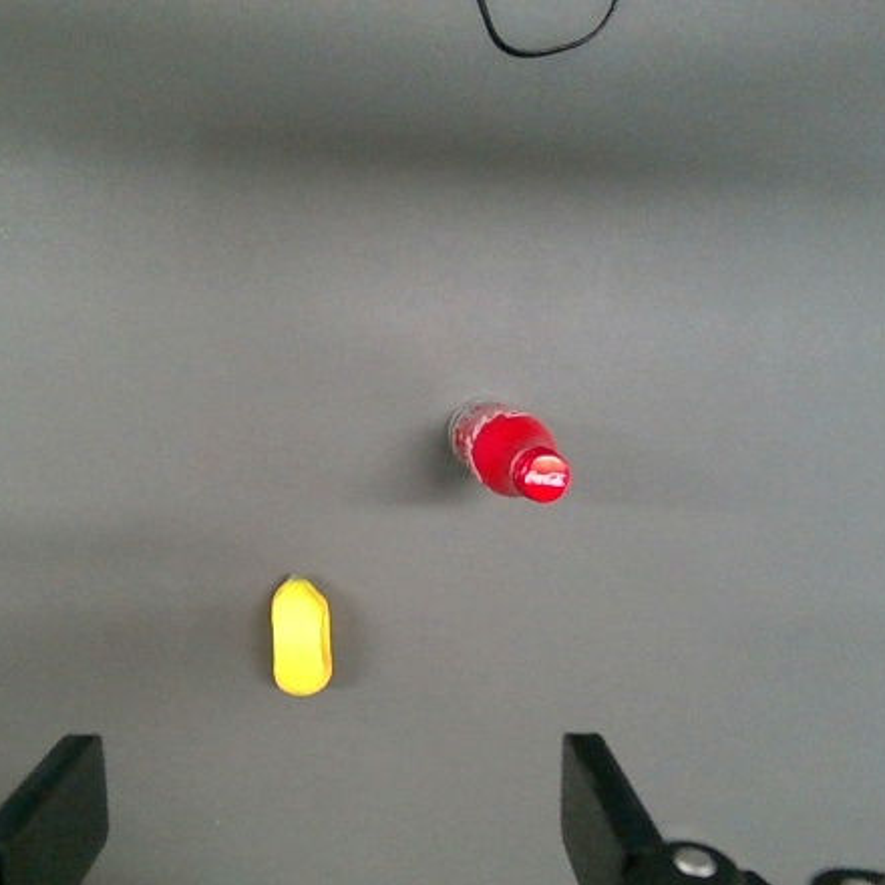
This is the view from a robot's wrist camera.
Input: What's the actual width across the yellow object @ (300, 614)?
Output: 0.040 metres
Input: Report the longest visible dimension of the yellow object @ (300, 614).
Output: 0.083 metres
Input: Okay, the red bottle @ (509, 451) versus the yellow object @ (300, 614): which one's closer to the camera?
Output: the red bottle
